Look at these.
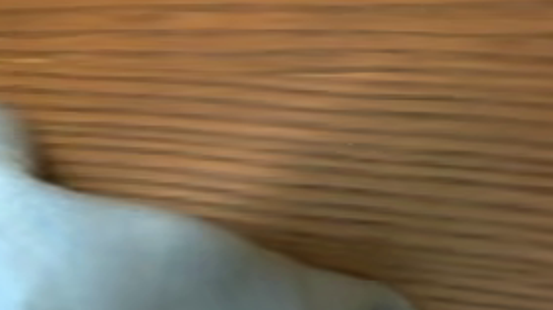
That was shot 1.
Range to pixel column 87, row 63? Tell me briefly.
About 0.122 m.
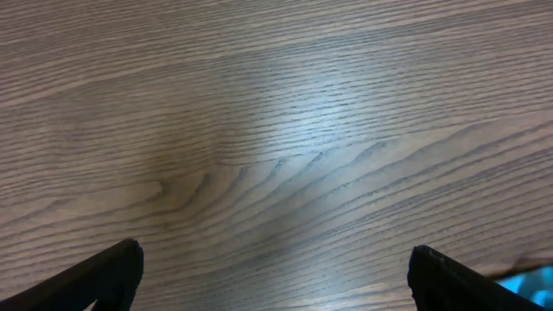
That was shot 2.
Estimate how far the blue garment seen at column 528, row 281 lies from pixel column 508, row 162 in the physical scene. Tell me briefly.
That's roughly 0.104 m.
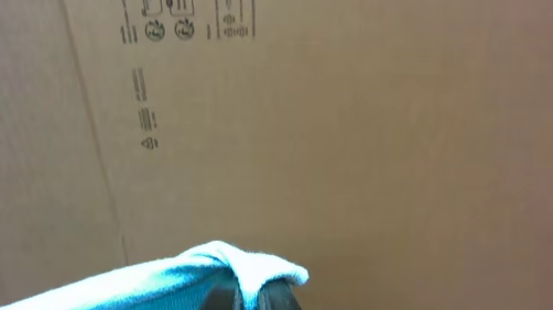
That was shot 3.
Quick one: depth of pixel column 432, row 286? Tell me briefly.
The camera is 0.457 m from pixel column 432, row 286.
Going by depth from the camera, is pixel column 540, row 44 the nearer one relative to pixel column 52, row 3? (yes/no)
no
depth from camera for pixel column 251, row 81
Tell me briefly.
Its depth is about 0.315 m.
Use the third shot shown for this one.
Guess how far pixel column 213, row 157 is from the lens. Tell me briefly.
Depth: 0.343 m.
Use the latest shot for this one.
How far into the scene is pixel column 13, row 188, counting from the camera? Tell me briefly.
0.328 m or so.
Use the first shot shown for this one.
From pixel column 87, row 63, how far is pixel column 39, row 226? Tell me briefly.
Looks like 0.038 m.
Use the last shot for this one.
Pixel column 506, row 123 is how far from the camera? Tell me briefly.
It's 0.365 m away.
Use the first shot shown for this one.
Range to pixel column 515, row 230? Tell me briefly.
It's roughly 0.111 m from the lens.
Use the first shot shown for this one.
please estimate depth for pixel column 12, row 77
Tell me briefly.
Roughly 0.121 m from the viewpoint.
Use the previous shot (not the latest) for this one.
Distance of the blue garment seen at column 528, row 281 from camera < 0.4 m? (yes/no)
yes
